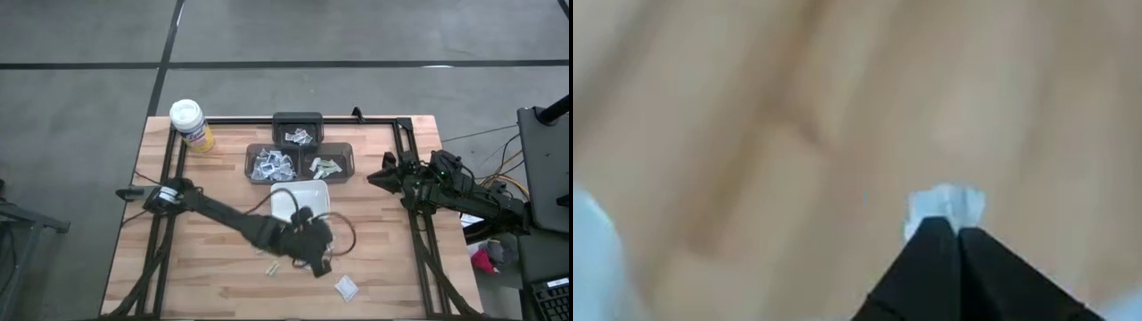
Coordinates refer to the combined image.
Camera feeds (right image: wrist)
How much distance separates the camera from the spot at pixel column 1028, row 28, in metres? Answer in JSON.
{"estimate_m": 0.364}
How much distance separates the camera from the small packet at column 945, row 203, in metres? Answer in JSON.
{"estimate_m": 0.138}
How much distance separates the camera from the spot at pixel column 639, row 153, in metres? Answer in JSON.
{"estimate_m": 0.316}
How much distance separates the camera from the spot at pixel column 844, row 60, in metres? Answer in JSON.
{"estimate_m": 0.347}
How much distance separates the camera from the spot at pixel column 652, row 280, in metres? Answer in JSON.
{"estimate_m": 0.286}
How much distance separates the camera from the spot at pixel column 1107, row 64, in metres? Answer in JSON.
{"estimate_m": 0.354}
